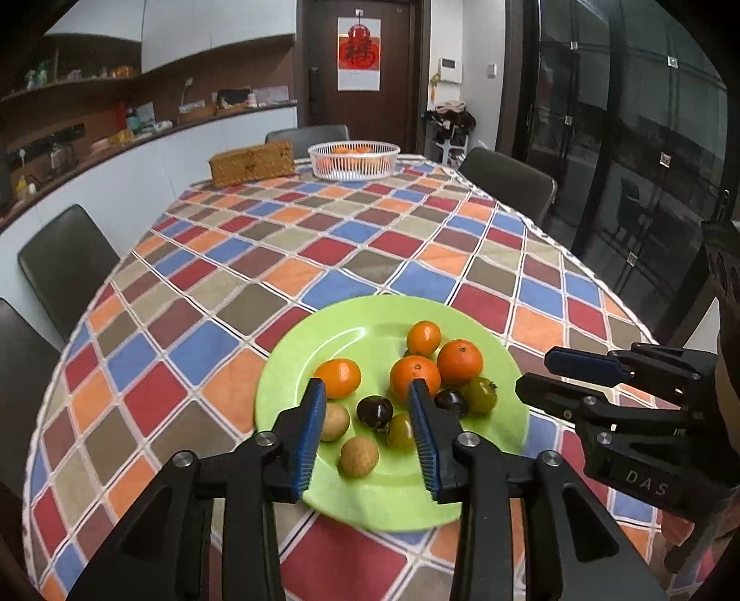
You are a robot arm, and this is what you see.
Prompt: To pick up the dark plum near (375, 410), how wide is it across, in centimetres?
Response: 2.6 centimetres

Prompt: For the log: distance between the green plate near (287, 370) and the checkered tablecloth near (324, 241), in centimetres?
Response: 25.6 centimetres

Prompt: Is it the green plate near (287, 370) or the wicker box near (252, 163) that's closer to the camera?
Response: the green plate

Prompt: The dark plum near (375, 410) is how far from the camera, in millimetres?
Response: 191 millimetres

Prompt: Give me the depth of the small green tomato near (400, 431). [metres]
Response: 0.179 metres

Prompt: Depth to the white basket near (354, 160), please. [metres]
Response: 0.676 metres

